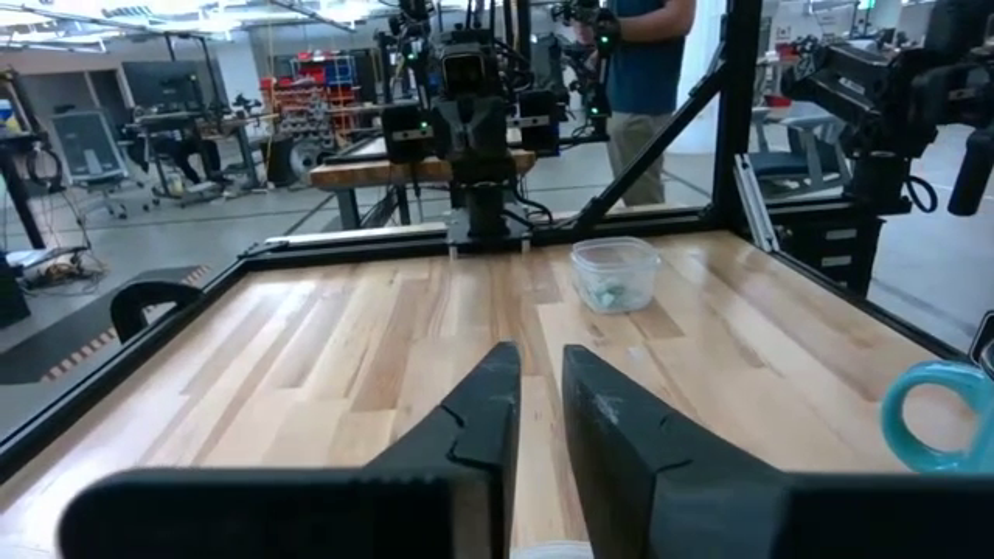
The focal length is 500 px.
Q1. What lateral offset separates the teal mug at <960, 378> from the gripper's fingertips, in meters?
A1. Right: 0.225 meters

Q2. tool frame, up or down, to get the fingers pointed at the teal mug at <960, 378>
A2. Down

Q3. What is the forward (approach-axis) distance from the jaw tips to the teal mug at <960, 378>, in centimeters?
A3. 12.8 centimeters

